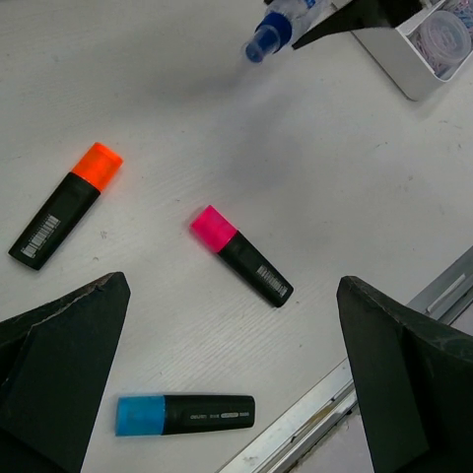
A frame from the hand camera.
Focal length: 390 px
How must the blue cap located at [139, 414] translate in the camera frame (left/right, up/down, forward/back) to arrive where the orange-capped highlighter located at [96, 169] is? Roughly is fine.
Left: 38mm, up: 175mm, forward: 21mm.

Should the blue cap located at [139, 414] go down or up in the frame in order to reach the pink-capped highlighter located at [225, 240]?
Up.

Which way must the blue cap located at [139, 414] move to reach the pink-capped highlighter located at [225, 240], left or right?
Right.

Is the orange-capped highlighter located at [96, 169] too wide for fingers limited to a 50mm opening?
No.

Is the blue cap located at [139, 414] wider than 10mm across?
Yes.

